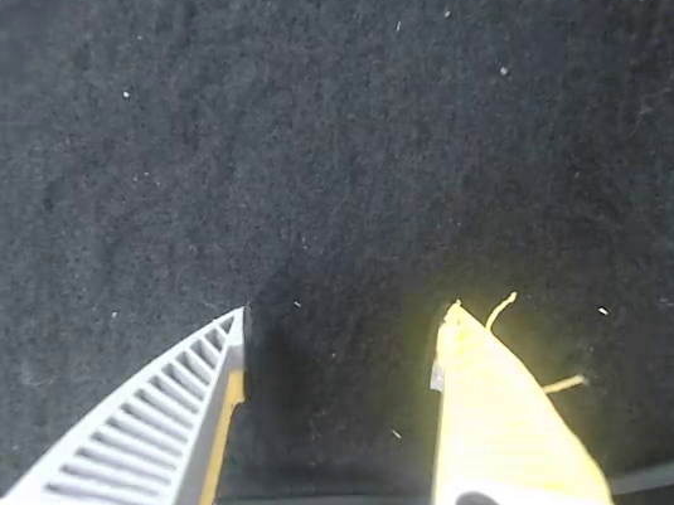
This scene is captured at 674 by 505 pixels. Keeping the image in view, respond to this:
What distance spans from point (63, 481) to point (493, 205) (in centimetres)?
9.6

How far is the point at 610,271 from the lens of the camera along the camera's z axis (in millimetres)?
127

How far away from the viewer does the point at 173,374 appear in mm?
105

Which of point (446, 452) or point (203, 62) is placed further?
point (203, 62)

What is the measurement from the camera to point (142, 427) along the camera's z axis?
0.296 ft

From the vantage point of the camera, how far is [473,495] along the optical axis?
7.4 cm

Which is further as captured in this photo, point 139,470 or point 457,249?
point 457,249

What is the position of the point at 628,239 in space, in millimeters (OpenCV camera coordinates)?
(62, -3, 127)

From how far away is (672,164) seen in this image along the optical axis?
0.127m

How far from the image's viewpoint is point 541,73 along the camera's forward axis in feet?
0.416

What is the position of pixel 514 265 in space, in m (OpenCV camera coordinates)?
(0.038, 0.003, 0.127)

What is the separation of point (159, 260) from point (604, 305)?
0.097 m

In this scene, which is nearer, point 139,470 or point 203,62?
point 139,470

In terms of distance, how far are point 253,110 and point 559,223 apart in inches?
2.80

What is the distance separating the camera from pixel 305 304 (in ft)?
0.414

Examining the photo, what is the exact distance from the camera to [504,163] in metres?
0.127

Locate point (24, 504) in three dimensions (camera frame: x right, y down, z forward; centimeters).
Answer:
(-4.1, 3.3, 7.4)

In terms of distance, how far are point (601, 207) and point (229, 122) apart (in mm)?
83

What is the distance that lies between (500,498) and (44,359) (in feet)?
0.332

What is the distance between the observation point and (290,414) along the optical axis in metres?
0.126
